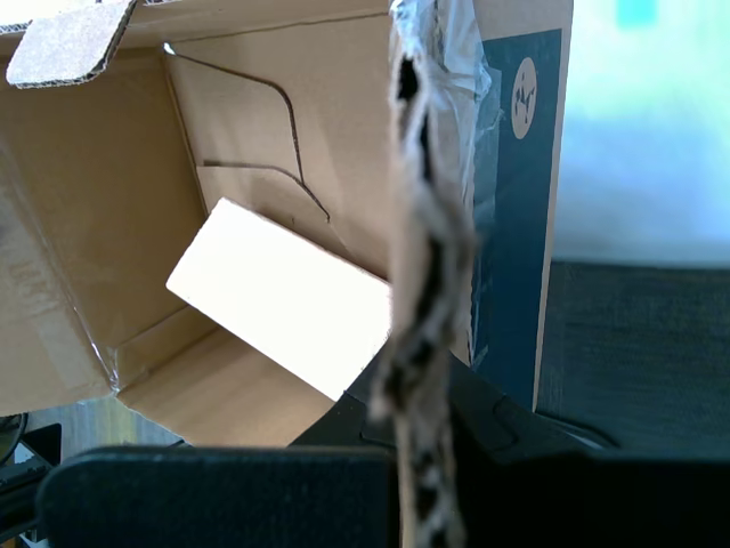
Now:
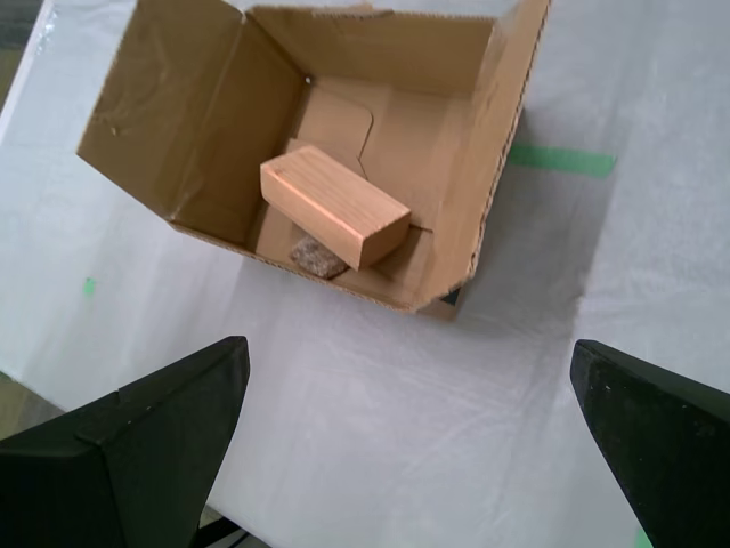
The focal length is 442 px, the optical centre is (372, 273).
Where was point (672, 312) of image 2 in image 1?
out of view
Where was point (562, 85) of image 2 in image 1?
out of view
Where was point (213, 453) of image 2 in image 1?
on the gripper
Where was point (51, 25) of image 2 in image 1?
out of view
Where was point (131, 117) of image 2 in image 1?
out of view
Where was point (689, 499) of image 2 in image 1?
on the gripper
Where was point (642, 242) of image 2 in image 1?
out of view
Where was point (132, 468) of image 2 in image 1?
on the gripper
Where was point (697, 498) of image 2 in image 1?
on the gripper
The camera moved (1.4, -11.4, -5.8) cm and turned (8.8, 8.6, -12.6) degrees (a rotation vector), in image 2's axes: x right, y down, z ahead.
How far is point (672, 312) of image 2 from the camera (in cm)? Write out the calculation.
Match in image 1: out of view, so can't triangulate
Depth ≈ 30.6 cm
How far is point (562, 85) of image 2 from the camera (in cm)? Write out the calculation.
Match in image 1: out of view, so can't triangulate
Depth ≈ 36.2 cm
